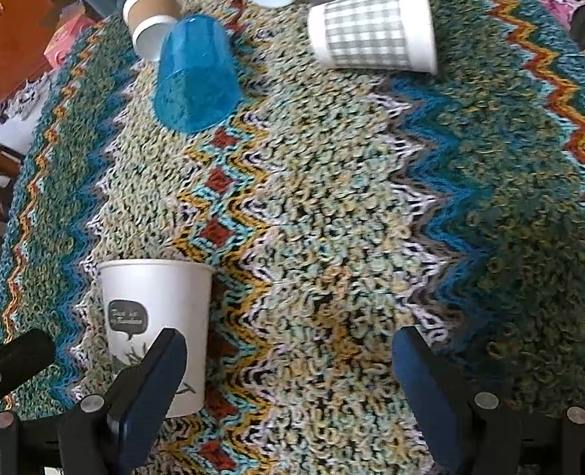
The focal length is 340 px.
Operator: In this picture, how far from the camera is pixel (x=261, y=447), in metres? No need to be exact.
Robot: ~0.17 m.
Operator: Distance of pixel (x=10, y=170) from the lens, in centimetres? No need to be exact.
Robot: ~100 cm.
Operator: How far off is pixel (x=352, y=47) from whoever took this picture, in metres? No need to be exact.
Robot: ~0.20 m.
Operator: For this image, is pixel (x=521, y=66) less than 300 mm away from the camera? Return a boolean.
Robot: True
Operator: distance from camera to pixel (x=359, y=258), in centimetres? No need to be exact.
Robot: ~19 cm.
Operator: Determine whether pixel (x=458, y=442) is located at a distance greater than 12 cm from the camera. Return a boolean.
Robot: False
